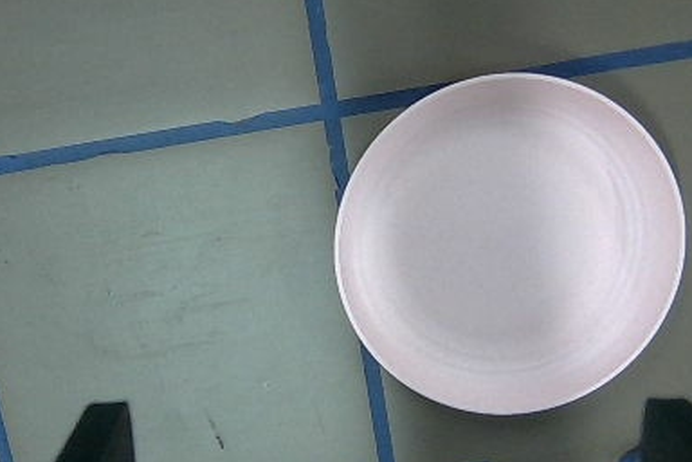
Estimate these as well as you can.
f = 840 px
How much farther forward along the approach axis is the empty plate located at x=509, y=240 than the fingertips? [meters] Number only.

0.338

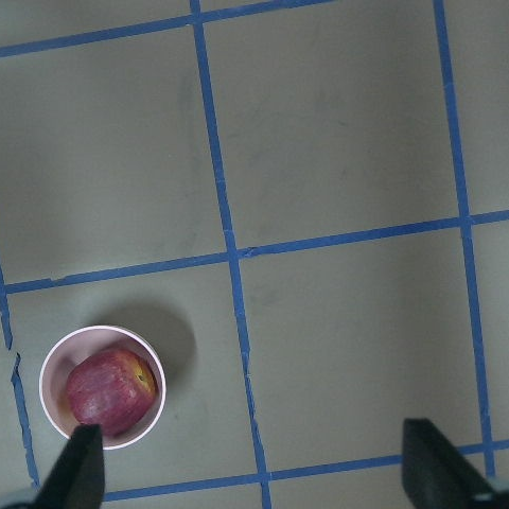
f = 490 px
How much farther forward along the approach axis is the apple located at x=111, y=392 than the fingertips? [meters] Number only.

0.295

